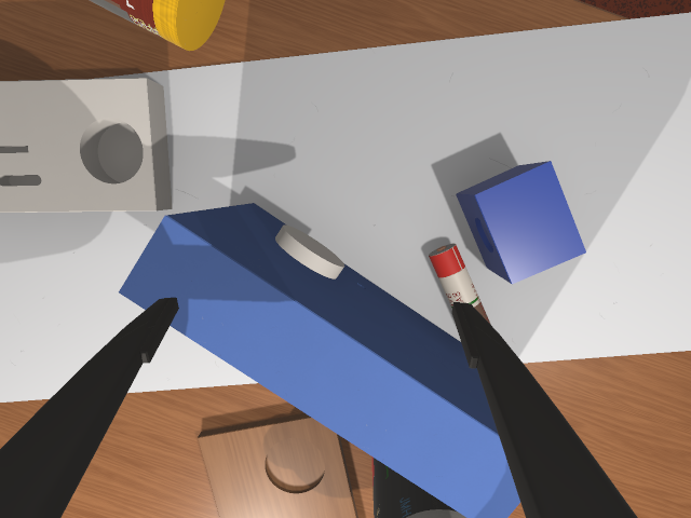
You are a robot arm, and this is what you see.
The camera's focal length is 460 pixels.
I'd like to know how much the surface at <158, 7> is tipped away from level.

38°

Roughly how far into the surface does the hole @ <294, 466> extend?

0.4 cm

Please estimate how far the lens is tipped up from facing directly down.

9°

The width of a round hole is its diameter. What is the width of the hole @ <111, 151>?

4.4 cm

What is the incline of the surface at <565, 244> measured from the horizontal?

0°

